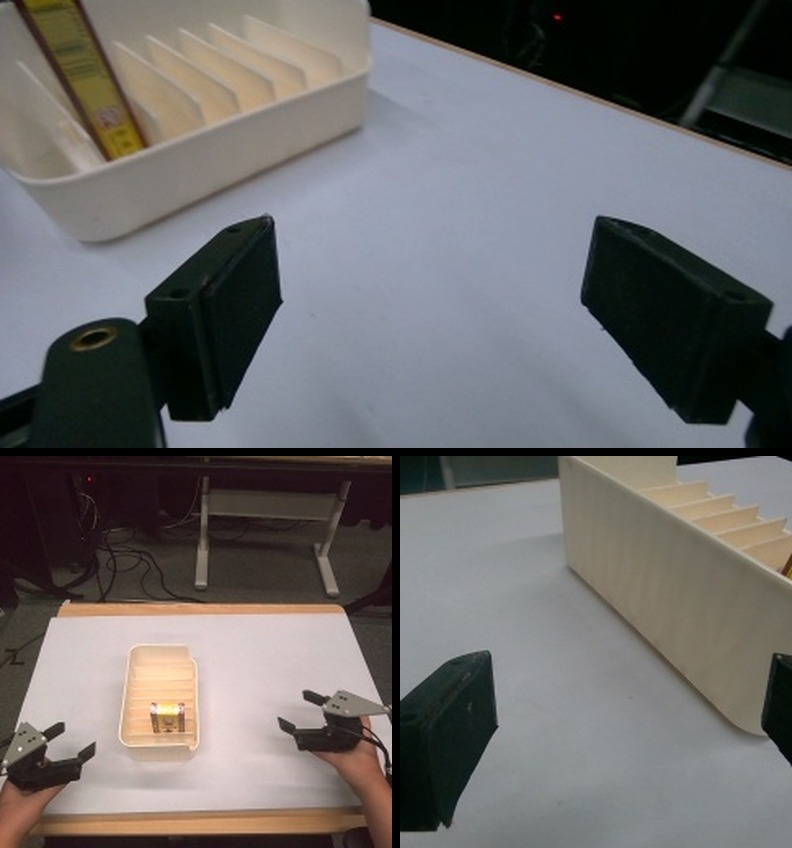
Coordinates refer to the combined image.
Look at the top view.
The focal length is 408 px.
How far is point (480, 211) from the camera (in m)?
0.260
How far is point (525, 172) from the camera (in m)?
0.293
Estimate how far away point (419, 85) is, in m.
0.395
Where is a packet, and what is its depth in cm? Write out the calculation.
Location: (80, 70)
Endpoints: (63, 83), (105, 58)
Span in pixels = √((105 - 63)² + (83 - 58)²) = 49 px
Actual span ≈ 2.2 cm
Depth = focal length × actual span / span in pixels = 408 × 2.2 / 49 = 18.3 cm
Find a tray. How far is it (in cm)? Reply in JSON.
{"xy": [214, 157], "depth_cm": 23.9}
